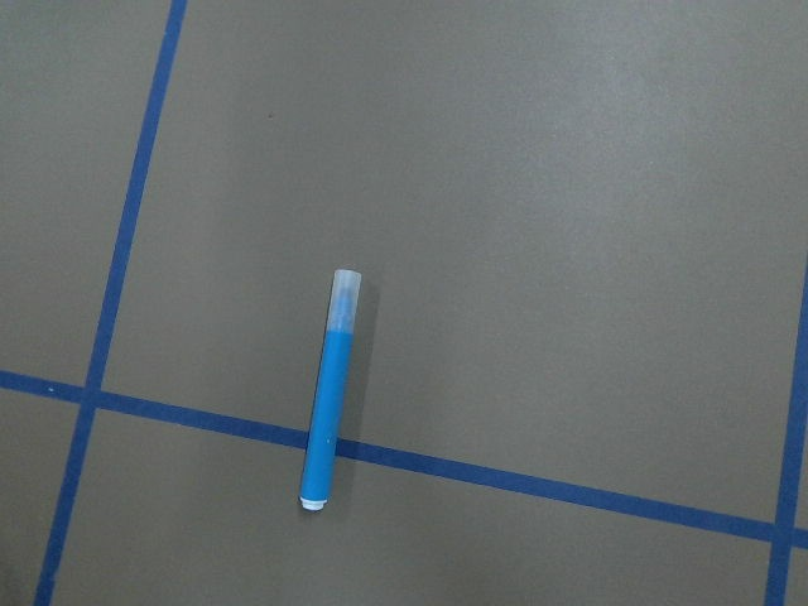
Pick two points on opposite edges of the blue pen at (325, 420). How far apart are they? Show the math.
Actual size: about 13.3 cm
Edges: (312, 508), (348, 270)
Size in the image = sqrt((348 - 312)^2 + (508 - 270)^2) = 241 px
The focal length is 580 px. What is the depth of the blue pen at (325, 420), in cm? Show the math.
Distance from the camera = focal length * actual size / size in the image = 580 * 13.3 / 241 = 32.0 cm
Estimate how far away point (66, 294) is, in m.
0.354
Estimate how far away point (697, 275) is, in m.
0.329
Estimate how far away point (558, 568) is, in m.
0.316
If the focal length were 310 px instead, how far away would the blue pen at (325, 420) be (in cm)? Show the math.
Distance from the camera = focal length * actual size / size in the image = 310 * 13.3 / 241 = 17.1 cm
